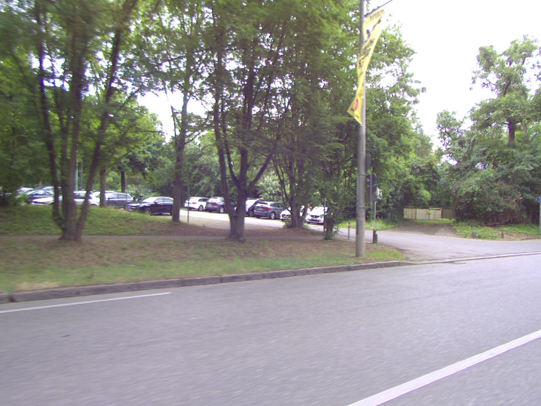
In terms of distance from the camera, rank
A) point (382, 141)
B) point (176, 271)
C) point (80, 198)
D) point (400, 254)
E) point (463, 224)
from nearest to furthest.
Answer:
1. point (176, 271)
2. point (80, 198)
3. point (400, 254)
4. point (382, 141)
5. point (463, 224)

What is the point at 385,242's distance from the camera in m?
18.2

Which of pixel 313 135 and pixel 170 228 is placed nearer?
pixel 313 135

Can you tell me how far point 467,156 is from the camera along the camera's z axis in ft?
97.2

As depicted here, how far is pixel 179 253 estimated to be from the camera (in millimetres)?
10535

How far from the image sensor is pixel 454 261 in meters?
12.2

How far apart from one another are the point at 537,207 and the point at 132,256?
32374 mm

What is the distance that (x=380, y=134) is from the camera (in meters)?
15.7

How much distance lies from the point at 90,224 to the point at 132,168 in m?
37.9

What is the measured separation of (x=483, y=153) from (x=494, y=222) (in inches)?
254

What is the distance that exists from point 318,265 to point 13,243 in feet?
27.4

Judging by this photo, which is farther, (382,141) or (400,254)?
(382,141)

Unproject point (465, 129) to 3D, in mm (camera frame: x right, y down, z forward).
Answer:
(16476, -5941, 31724)

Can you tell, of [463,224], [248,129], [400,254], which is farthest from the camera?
[463,224]

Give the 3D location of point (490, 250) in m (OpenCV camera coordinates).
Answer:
(9.27, 1.95, 15.80)

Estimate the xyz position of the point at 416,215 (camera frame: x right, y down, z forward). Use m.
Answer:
(12.14, 1.00, 30.74)

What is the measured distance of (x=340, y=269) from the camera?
1000 cm

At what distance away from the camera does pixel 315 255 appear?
11.6 meters

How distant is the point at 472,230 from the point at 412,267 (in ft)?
56.2

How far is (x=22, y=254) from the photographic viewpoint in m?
8.70

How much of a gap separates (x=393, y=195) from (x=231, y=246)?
2093 cm

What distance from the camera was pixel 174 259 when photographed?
975 centimetres
